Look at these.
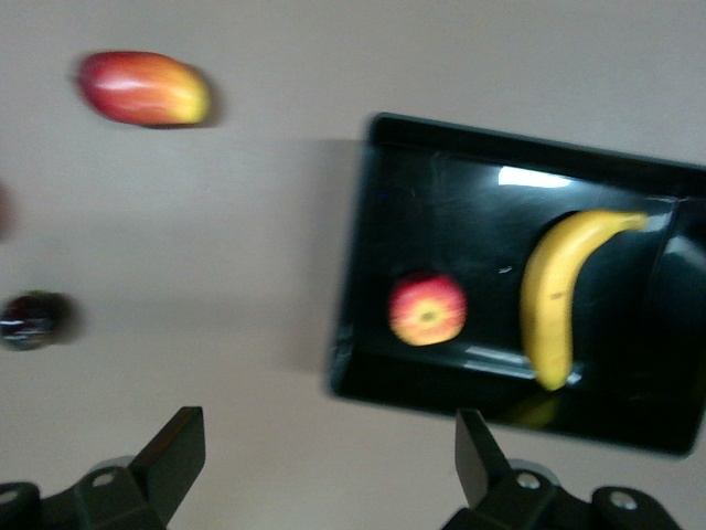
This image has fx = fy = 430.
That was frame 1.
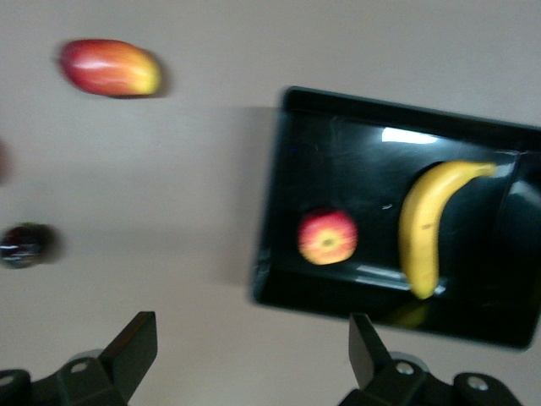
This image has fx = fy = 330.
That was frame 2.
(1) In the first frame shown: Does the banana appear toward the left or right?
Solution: Right.
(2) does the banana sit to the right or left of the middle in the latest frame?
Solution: Right.
